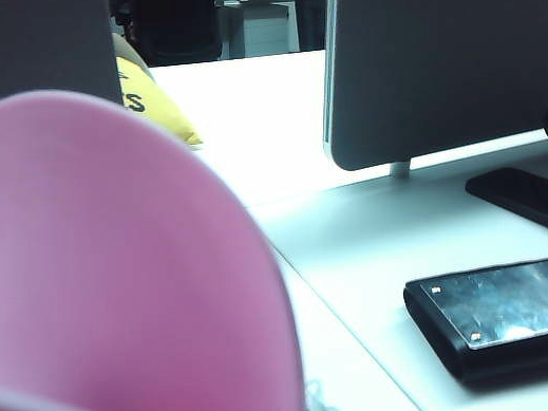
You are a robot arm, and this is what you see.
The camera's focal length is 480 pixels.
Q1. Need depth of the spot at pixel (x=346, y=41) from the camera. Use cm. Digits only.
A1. 45.1

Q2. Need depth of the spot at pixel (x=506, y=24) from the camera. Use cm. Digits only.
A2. 52.1

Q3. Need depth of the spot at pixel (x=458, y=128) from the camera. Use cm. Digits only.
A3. 55.9

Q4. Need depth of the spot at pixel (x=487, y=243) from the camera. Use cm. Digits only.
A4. 43.0

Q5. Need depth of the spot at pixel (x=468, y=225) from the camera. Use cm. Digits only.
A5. 45.7

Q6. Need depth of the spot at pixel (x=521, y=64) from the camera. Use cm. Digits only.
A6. 55.6

